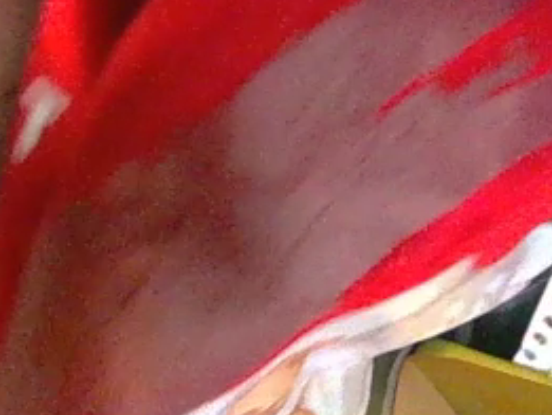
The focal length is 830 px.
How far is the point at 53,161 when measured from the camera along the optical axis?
100 millimetres

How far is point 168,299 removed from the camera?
10.1 centimetres

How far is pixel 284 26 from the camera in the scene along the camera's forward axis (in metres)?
0.095

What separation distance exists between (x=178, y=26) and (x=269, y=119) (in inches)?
0.62

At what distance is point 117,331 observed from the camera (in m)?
0.101

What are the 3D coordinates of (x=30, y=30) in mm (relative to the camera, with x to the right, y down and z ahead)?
(-31, -22, 99)

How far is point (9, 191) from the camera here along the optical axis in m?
0.106

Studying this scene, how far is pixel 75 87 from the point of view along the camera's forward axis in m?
0.095

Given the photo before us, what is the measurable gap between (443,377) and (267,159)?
0.100ft

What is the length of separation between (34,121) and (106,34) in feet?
0.050

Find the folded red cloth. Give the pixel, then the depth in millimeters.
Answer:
(326, 75), 99 millimeters

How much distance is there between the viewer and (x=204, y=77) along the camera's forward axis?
94 mm

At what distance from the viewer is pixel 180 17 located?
91 mm

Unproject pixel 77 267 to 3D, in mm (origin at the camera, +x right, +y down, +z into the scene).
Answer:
(-24, 7, 99)
